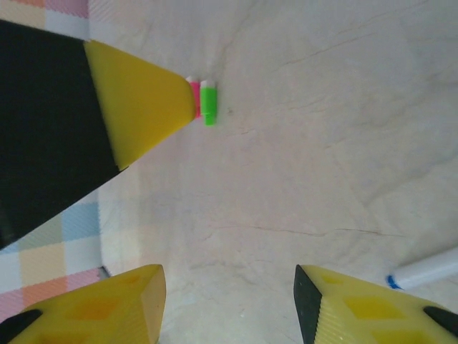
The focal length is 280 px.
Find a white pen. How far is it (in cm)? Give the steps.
Position in the image: (429, 269)
Opposite edges: (420, 260), (428, 282)
Span in pixels = √((428 - 420)² + (282 - 260)²) = 23 px
True span ≈ 1.1 cm
Distance = focal length · true span / span in pixels = 280 · 1.1 / 23 = 13.4 cm
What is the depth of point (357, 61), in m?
0.159
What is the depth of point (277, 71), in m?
0.206
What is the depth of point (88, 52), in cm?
7.0
